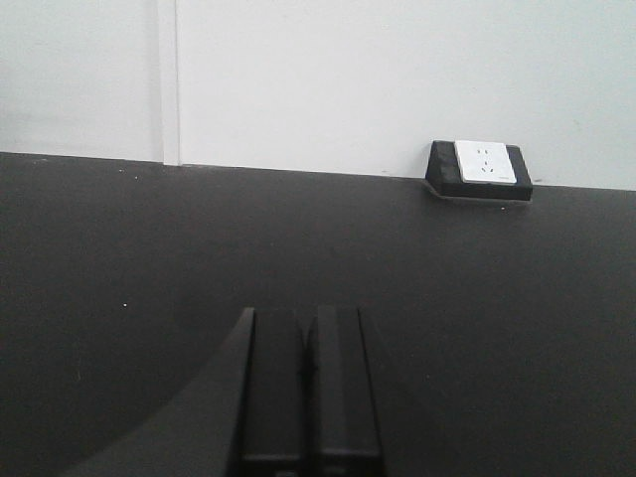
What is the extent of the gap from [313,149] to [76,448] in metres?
0.590

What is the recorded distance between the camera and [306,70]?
0.751 m

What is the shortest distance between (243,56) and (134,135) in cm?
21.2

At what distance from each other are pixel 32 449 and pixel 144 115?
564 mm

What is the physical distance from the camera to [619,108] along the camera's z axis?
2.654ft

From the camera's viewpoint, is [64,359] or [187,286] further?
[187,286]

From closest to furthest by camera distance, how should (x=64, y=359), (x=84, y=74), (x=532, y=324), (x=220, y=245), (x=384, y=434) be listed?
(x=384, y=434), (x=64, y=359), (x=532, y=324), (x=220, y=245), (x=84, y=74)

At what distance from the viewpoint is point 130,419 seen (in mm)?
312

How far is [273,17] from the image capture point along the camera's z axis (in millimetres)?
717

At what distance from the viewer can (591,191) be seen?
84.7 centimetres

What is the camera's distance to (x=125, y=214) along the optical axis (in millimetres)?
598

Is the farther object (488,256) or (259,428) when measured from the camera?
(488,256)

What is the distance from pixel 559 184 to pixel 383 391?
2.907 ft

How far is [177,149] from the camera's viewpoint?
0.782 meters

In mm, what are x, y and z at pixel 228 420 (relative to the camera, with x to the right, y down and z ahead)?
(-12, 31, 76)

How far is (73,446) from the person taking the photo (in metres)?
0.289

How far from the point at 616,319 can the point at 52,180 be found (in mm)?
690

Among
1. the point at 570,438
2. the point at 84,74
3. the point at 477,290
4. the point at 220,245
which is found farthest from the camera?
the point at 84,74

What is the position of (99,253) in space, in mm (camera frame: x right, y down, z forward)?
(-210, 37, 502)

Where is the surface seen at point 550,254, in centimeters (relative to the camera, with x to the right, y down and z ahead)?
(29.4, 4.5, 59.7)

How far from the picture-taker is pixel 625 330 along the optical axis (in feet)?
1.497

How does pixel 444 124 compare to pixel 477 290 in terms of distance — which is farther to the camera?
pixel 444 124

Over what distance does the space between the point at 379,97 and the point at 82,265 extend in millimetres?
504
